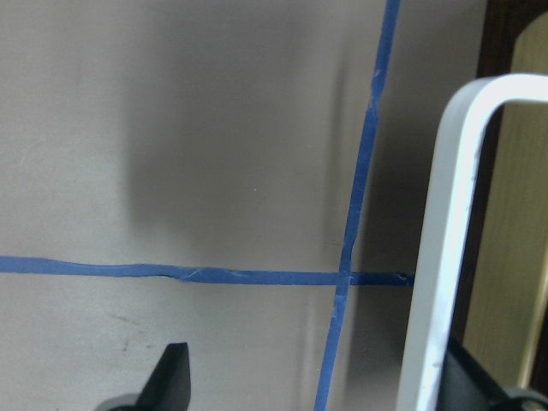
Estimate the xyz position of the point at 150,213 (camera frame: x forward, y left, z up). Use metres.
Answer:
(0.247, 0.080, -0.006)

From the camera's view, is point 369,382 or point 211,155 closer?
point 211,155

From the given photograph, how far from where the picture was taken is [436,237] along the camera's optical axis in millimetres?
153

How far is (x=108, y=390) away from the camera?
0.264 m

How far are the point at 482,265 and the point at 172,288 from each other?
7.27 inches

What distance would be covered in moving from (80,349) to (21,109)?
0.151 m

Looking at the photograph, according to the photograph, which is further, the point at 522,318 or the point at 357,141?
the point at 357,141

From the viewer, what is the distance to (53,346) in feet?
0.814

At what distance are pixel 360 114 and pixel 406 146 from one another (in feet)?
0.142

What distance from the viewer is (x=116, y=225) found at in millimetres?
243

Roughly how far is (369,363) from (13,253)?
0.262 m

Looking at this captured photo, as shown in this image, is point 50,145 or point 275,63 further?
point 275,63

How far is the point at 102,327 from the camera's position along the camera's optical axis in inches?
10.00

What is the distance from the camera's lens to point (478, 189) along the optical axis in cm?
20.4

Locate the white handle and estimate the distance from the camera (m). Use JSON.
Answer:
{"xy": [454, 258], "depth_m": 0.148}

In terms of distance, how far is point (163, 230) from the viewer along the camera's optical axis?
25.2 centimetres

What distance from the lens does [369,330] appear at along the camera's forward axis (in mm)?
309

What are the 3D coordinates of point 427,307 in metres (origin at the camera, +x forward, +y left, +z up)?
(0.152, -0.057, -0.039)
